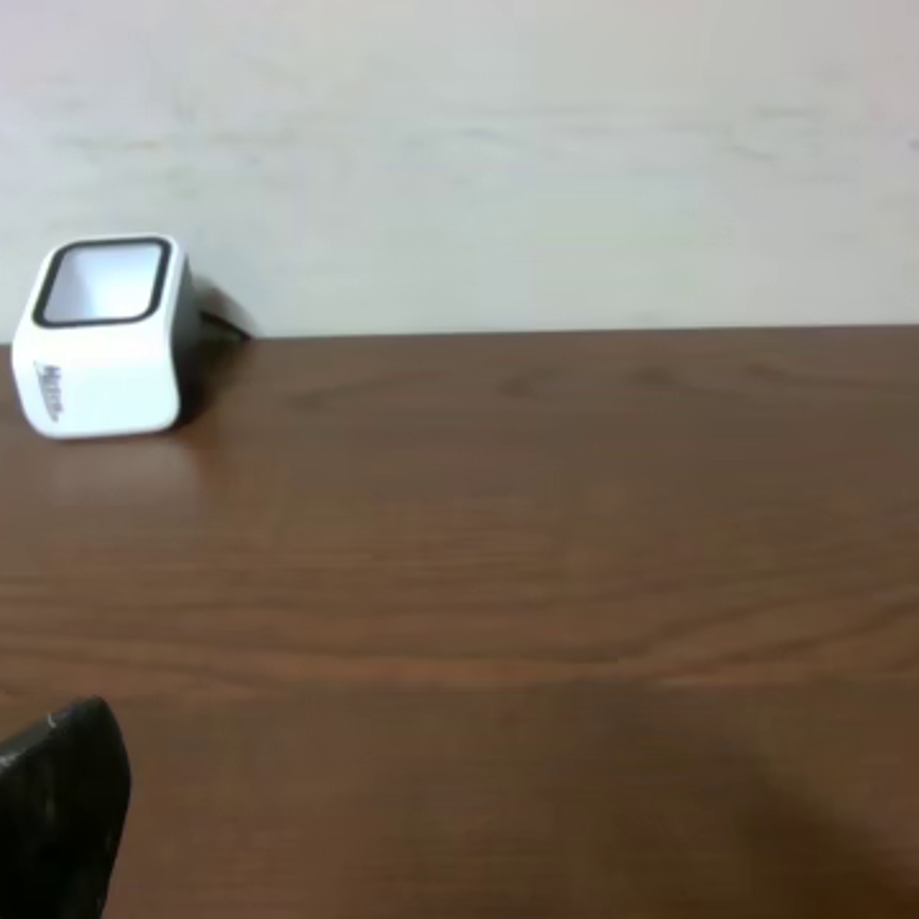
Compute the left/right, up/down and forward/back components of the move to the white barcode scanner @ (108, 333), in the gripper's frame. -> 0.238 m to the left, 0.058 m down, 0.376 m forward
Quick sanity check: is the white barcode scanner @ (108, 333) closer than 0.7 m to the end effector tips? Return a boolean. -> true
